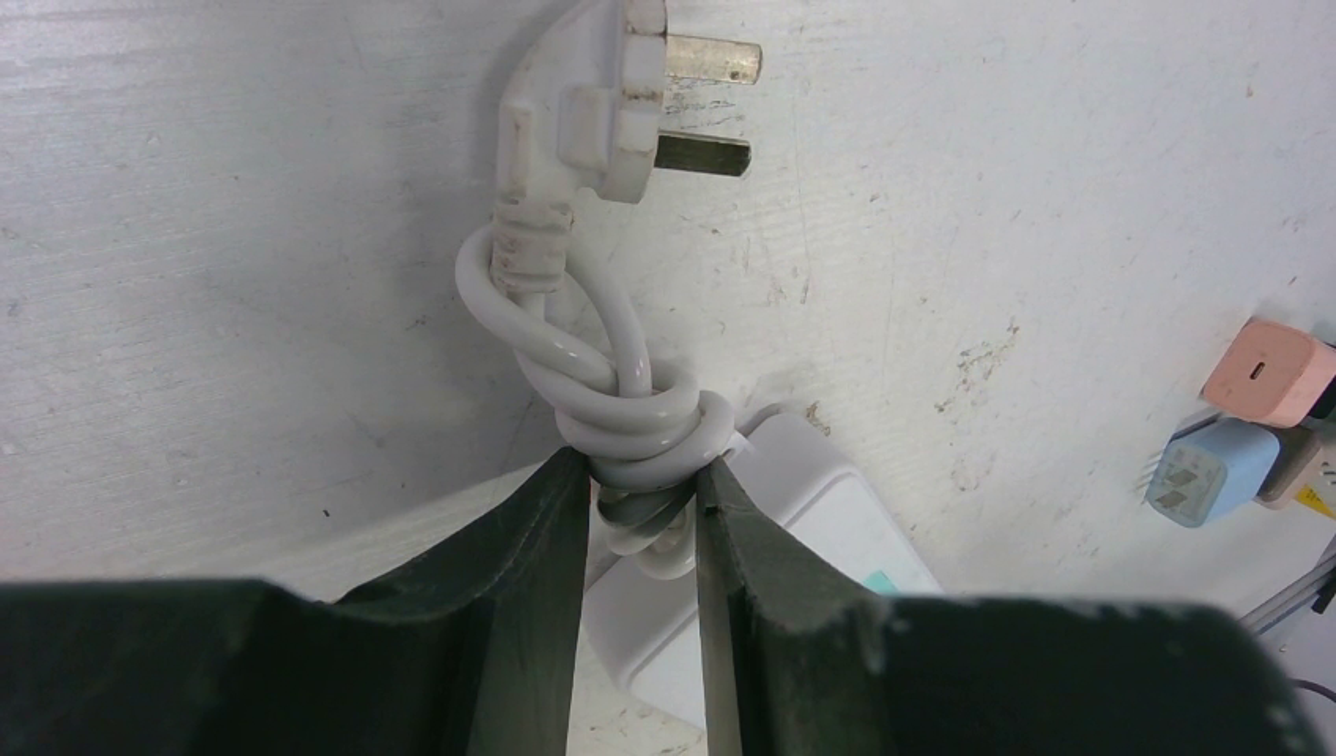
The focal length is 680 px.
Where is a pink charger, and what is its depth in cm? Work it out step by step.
Position in the image: (1273, 377)
Endpoints: (1248, 419), (1300, 331)
Span in the image = sqrt((1300 - 1248)^2 + (419 - 331)^2) = 102 px
Real span: about 4.1 cm
Distance from the camera = focal length * real span / span in the image = 680 * 4.1 / 102 = 27.3 cm
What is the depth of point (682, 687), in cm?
16.7
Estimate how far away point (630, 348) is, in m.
0.13
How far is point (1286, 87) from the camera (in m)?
0.23
